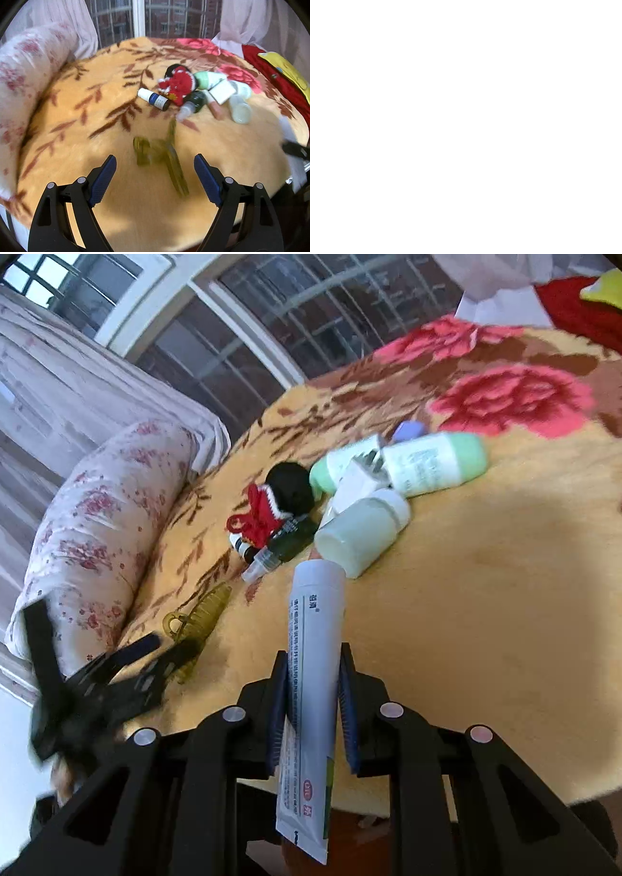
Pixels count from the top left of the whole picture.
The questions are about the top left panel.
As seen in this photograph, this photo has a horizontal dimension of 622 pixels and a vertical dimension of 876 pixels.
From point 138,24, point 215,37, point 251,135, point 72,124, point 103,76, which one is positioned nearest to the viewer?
point 251,135

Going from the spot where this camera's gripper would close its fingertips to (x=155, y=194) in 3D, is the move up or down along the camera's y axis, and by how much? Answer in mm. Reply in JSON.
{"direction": "down", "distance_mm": 35}

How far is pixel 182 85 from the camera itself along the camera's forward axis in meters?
0.199

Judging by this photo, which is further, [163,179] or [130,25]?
[130,25]

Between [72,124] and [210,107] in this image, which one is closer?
[72,124]

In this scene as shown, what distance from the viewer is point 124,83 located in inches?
9.88

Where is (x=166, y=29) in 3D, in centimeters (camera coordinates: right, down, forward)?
(6.2, -57.8, 53.6)

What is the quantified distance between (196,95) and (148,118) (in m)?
0.097

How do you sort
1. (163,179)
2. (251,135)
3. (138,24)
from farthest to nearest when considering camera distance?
(138,24) > (251,135) > (163,179)

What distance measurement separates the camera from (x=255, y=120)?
0.178 m

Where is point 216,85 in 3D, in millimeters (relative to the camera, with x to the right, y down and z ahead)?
(132, -89, 227)

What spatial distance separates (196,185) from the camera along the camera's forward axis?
110 mm

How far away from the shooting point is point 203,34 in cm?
57.1

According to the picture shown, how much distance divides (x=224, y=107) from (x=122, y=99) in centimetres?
21.4

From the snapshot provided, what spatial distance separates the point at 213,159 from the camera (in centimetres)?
12.7

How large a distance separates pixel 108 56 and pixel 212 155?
18.22 inches

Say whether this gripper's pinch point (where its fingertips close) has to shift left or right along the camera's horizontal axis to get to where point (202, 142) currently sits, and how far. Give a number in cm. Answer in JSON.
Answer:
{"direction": "right", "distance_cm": 6.2}

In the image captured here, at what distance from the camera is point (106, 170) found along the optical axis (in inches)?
3.45

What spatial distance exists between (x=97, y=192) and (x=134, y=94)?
197mm

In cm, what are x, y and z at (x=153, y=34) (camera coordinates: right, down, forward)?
(-1.5, -54.3, 55.7)

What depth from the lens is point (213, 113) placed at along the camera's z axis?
206 millimetres

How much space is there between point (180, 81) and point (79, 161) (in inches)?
8.09

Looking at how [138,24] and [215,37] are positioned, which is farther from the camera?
[215,37]

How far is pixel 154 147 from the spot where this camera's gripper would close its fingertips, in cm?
1.9

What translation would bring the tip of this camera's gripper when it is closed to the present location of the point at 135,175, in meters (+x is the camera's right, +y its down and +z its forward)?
(-0.022, 0.019, -0.008)

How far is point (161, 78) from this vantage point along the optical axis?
0.273 metres

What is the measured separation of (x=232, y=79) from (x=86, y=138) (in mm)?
412
